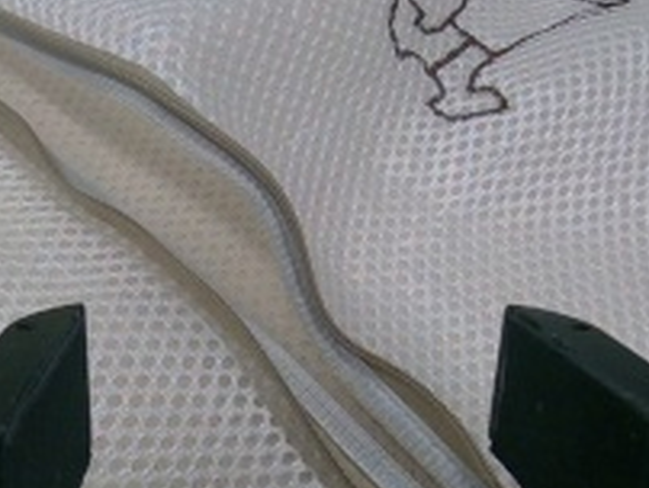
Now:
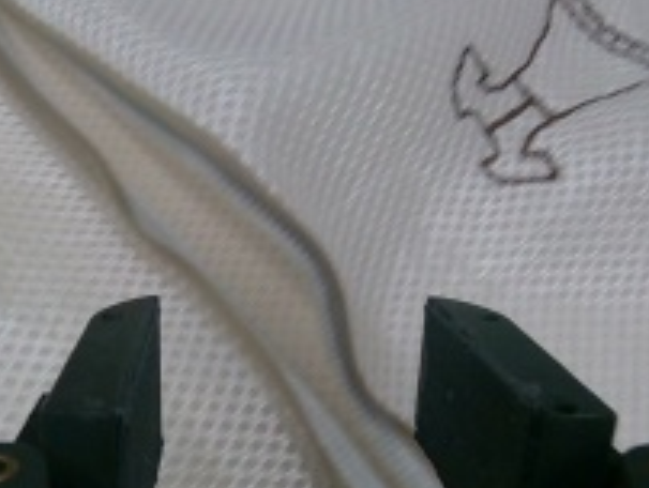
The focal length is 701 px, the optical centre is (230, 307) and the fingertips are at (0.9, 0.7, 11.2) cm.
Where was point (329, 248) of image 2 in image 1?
[278, 188]
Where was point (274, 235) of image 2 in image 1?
[216, 168]
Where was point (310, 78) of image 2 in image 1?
[240, 11]
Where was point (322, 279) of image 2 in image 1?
[276, 218]
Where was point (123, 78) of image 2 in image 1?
[41, 29]
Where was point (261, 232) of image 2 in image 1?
[199, 172]
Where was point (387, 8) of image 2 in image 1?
out of view
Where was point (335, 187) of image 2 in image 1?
[279, 126]
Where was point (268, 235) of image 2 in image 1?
[207, 173]
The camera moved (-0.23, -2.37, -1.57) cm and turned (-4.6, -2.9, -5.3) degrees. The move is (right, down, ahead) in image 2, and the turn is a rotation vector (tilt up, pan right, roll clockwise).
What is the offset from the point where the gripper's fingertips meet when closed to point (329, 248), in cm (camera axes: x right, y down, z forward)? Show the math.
Match in image 1: (278, 188)
Lens distortion: small
With the camera's turn undone = (278, 188) rotated by (4.6, 2.9, 5.3) degrees = (329, 135)
Disparity in y = 135 − 248 = -113 px
Pixels from centre = 135 − 307 = -172 px
Depth = (focal length × move down − pixels from centre × move ahead) ÷ disparity = (701 × (-2.37) − (-172) × (-1.57)) ÷ (-113) = (-1661.37 − 270.04) ÷ (-113) = -1931.41 ÷ (-113) = 17.1 cm
Right of the camera = (x − centre x) × depth ÷ focal length = (329 − 230) × 17.1 ÷ 701 = 2.4 cm
Down from the camera = (y − centre y) × depth ÷ focal length = (248 − 307) × 17.1 ÷ 701 = -1.4 cm
From the fingertips = (right, down, depth) − fingertips = (2.4, -1.4, 17.1) − (0.9, 0.7, 11.2) = (1.5, -2.1, 5.9) cm
Between the fingers? no
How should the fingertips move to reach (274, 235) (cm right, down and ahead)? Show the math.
Match in image 1: (216, 168)
Lens distortion: small
With the camera's turn undone = (216, 168) rotated by (4.6, 2.9, 5.3) degrees = (267, 109)
Disparity in y = 109 − 235 = -126 px
Pixels from centre = 109 − 307 = -198 px
Depth = (focal length × move down − pixels from centre × move ahead) ÷ disparity = (701 × (-2.37) − (-198) × (-1.57)) ÷ (-126) = (-1661.37 − 310.86) ÷ (-126) = -1972.23 ÷ (-126) = 15.7 cm
Right of the camera = (x − centre x) × depth ÷ focal length = (274 − 230) × 15.7 ÷ 701 = 1.0 cm
Down from the camera = (y − centre y) × depth ÷ focal length = (235 − 307) × 15.7 ÷ 701 = -1.6 cm
From the fingertips = (right, down, depth) − fingertips = (1.0, -1.6, 15.7) − (0.9, 0.7, 11.2) = (0.1, -2.3, 4.5) cm
Between the fingers? no
